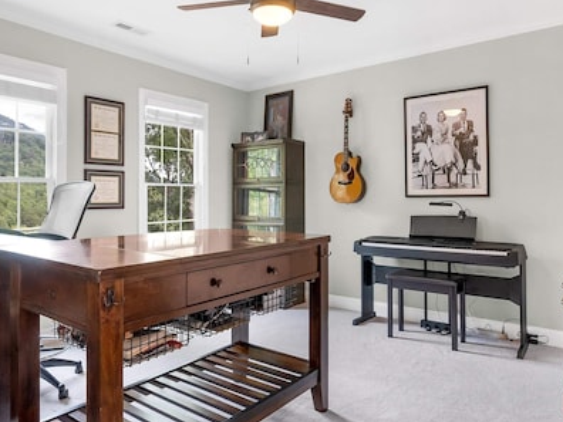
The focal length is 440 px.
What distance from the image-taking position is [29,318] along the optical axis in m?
1.58

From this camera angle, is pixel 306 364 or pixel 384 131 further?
pixel 384 131

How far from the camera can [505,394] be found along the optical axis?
2.68 metres

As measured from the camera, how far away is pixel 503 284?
363cm

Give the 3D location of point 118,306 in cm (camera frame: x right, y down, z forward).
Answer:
(-48, 28, 126)

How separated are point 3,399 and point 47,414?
0.64m

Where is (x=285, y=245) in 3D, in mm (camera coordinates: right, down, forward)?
(12, 153, 1995)

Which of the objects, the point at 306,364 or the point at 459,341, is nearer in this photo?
the point at 306,364

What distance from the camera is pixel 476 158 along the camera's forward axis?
3.91 metres

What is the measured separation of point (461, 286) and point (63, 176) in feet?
11.0

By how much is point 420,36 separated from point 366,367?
9.20ft

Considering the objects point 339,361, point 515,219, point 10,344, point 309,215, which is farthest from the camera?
point 309,215

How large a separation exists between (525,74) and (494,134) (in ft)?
1.71

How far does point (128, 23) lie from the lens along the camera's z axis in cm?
350

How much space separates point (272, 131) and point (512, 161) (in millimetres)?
2498

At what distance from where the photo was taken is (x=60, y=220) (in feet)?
9.21

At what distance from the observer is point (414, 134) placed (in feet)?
13.7

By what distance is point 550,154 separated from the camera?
361 cm

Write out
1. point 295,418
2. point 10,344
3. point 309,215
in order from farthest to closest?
point 309,215, point 295,418, point 10,344

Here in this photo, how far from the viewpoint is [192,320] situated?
1.96 metres

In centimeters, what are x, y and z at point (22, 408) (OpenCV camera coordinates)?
(-95, 72, 158)

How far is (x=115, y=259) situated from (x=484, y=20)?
11.4 feet
